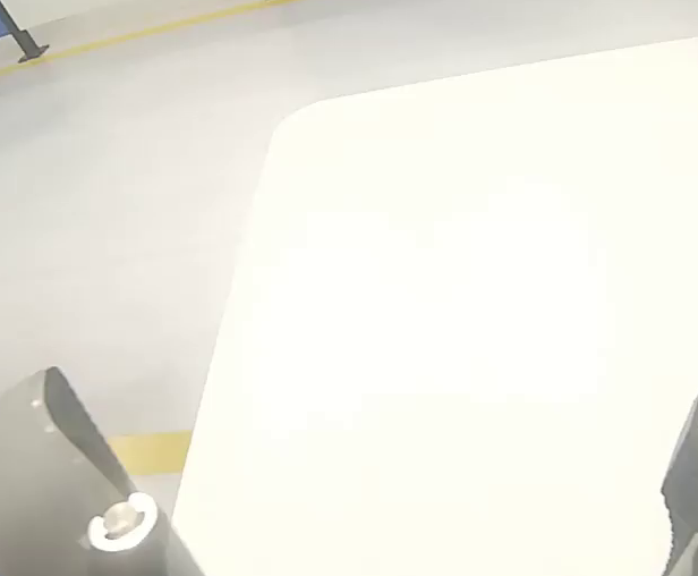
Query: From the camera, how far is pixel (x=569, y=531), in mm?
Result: Somewhere near 223 millimeters.
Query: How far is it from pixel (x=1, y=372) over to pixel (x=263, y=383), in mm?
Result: Around 1595 millimeters, point to point.
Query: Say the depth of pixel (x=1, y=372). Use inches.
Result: The depth is 64.1 inches.
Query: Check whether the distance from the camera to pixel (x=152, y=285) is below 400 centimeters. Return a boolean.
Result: True
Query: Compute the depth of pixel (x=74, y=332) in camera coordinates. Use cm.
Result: I'd estimate 164.9 centimeters.
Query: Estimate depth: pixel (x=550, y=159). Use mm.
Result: Somewhere near 419 millimeters.
